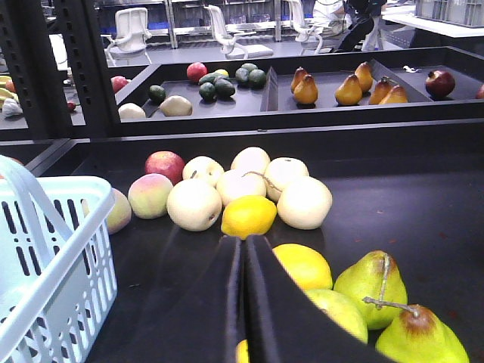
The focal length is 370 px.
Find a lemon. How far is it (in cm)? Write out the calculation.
Pixel: (249, 215)
Opposite edges: (225, 208), (271, 224)
Size in pixels = √((271 - 225)² + (224 - 208)²) = 49 px
Physical size ≈ 7.4 cm
Distance from the camera = focal length · physical size / size in pixels = 370 · 7.4 / 49 = 55.9 cm
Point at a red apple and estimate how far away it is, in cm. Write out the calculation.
Pixel: (439, 82)
Opposite edges: (429, 72), (449, 93)
Size in pixels = √((449 - 429)² + (93 - 72)²) = 29 px
Physical size ≈ 8.3 cm
Distance from the camera = focal length · physical size / size in pixels = 370 · 8.3 / 29 = 105.9 cm
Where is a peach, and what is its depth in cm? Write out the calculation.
Pixel: (148, 192)
Opposite edges: (143, 218), (154, 173)
Size in pixels = √((154 - 143)² + (218 - 173)²) = 46 px
Physical size ≈ 8.0 cm
Distance from the camera = focal length · physical size / size in pixels = 370 · 8.0 / 46 = 64.3 cm
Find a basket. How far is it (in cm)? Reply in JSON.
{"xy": [57, 280], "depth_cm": 30.5}
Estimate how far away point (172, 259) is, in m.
0.544
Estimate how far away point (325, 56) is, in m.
1.509
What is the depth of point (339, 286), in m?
0.415
